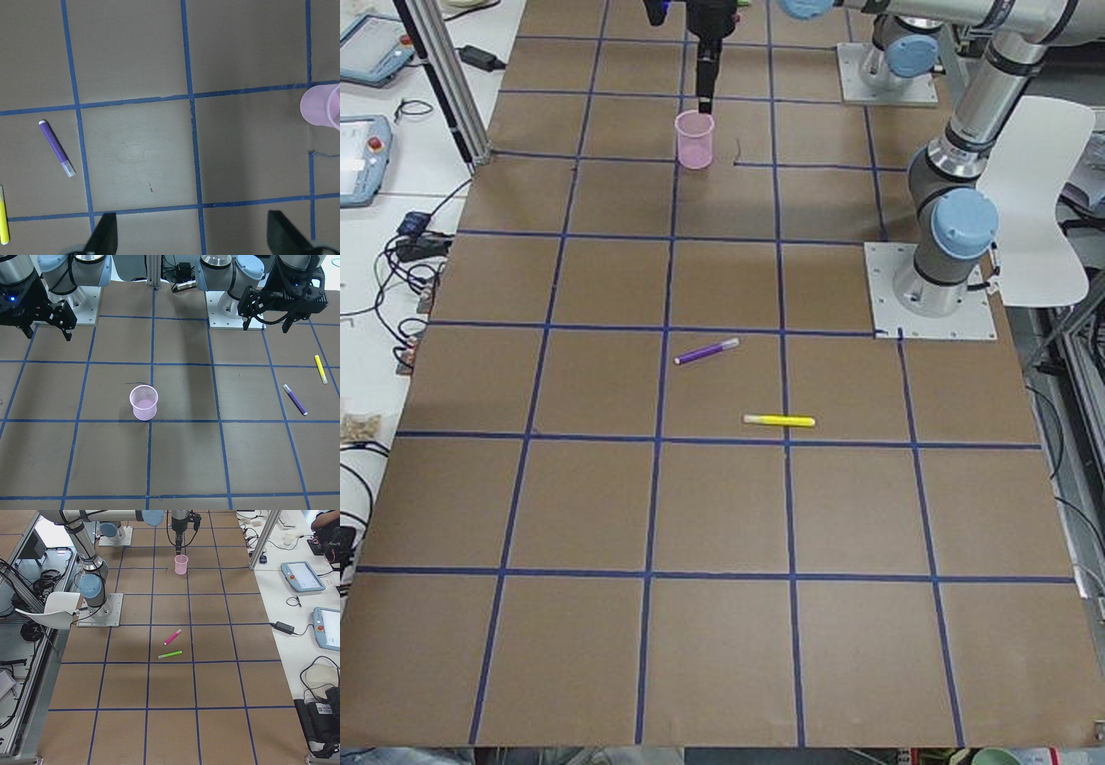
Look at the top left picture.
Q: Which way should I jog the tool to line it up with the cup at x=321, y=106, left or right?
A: right
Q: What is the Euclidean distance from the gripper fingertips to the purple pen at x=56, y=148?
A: approx. 44.7 cm
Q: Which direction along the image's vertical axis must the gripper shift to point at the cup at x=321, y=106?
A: up
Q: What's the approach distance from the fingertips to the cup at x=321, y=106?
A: approx. 27.2 cm
